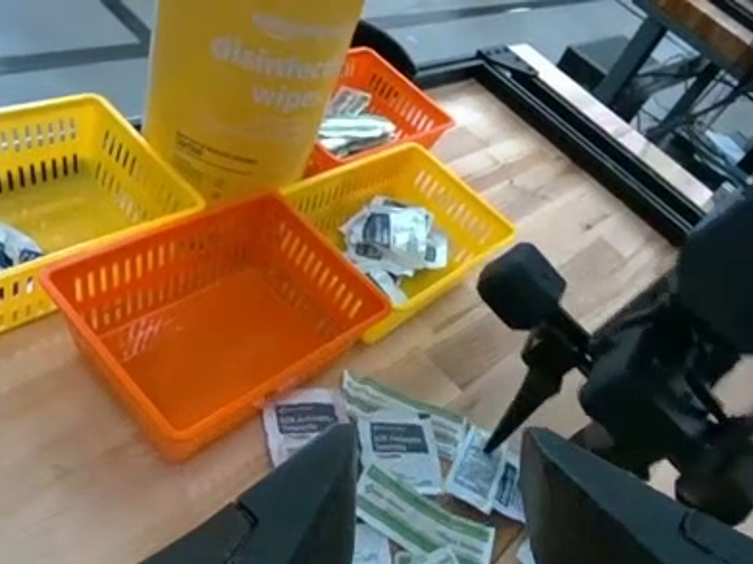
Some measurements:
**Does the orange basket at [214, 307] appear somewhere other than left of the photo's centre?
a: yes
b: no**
b

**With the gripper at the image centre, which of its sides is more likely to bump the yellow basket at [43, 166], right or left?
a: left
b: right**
a

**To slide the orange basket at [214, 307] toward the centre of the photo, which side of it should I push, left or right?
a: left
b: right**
a

